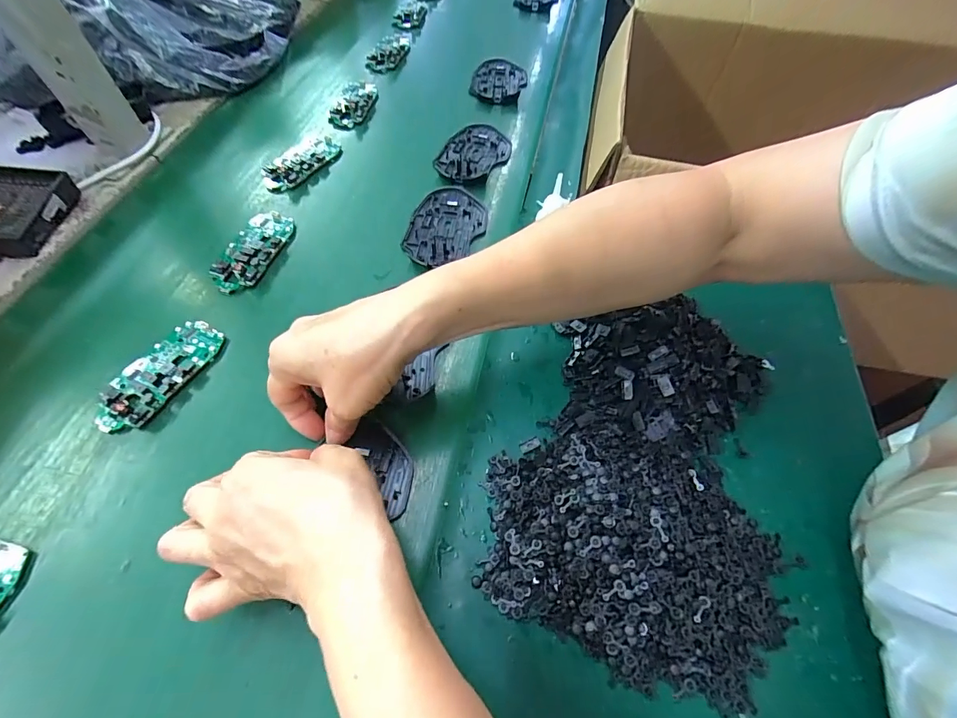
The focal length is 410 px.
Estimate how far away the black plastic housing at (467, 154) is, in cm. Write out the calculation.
Edge pixels: (441, 177), (501, 133)
Real span ≈ 8.6 cm
Apparent span = sqrt((501 - 441)^2 + (177 - 133)^2) = 74 px
Distance from the camera = focal length * real span / apparent span = 410 * 8.6 / 74 = 47.6 cm
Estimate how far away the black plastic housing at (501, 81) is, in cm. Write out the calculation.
Edge pixels: (471, 81), (528, 81)
Real span ≈ 7.7 cm
Apparent span = 528 - 471 = 57 px
Distance from the camera = focal length * real span / apparent span = 410 * 7.7 / 57 = 55.4 cm
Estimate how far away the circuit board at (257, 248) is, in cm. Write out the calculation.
Edge pixels: (282, 215), (220, 291)
Real span ≈ 9.1 cm
Apparent span = sqrt((282 - 220)^2 + (291 - 215)^2) = 98 px
Distance from the camera = focal length * real span / apparent span = 410 * 9.1 / 98 = 38.1 cm
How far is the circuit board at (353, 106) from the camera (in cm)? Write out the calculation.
Edge pixels: (330, 107), (374, 107)
Real span ≈ 5.6 cm
Apparent span = 374 - 330 = 44 px
Distance from the camera = focal length * real span / apparent span = 410 * 5.6 / 44 = 52.2 cm
